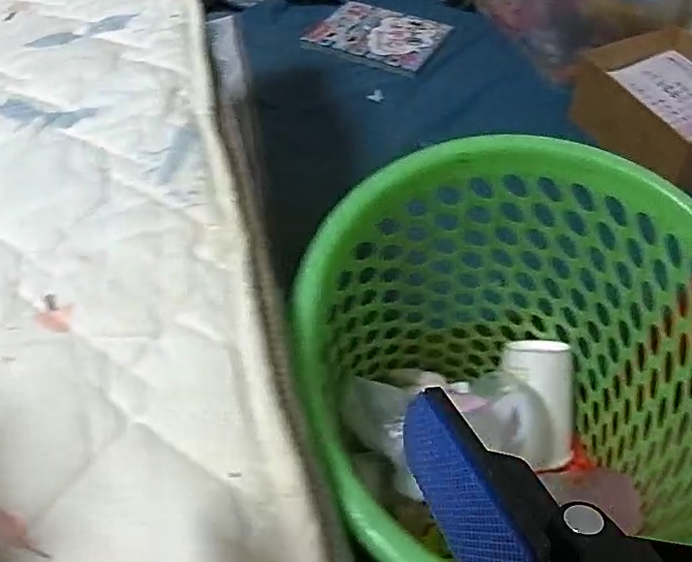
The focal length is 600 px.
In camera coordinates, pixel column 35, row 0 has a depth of 43.1 centimetres.
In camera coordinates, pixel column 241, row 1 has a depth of 104.5 centimetres.
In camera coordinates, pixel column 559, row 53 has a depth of 82.1 centimetres.
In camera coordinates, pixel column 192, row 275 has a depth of 24.2 centimetres.
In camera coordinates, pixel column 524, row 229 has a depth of 38.6 centimetres.
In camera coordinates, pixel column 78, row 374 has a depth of 21.2 centimetres.
